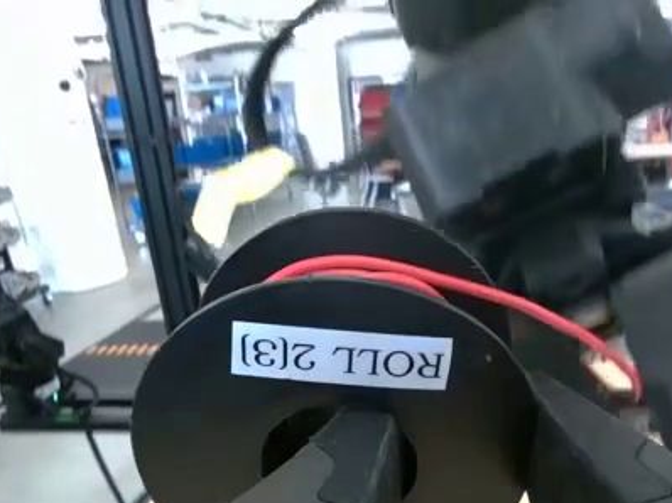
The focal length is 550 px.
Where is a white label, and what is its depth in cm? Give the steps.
Pixel: (279, 351)
Opposite edges: (231, 348), (450, 365)
Apparent span = √((450 − 231)² + (365 − 348)²) = 220 px
Physical span ≈ 3.4 cm
Depth = focal length × physical span / apparent span = 550 × 3.4 / 220 = 8.5 cm
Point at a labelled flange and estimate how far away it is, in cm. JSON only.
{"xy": [208, 412], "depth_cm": 8.9}
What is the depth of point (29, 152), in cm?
348.7
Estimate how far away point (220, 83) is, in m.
5.389
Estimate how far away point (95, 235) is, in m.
3.735
